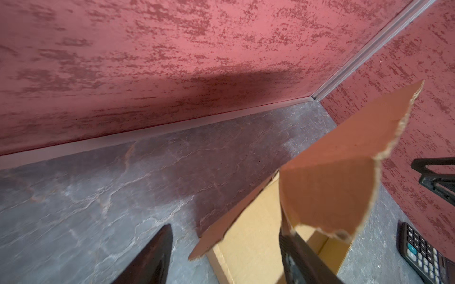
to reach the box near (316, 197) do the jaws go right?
Yep
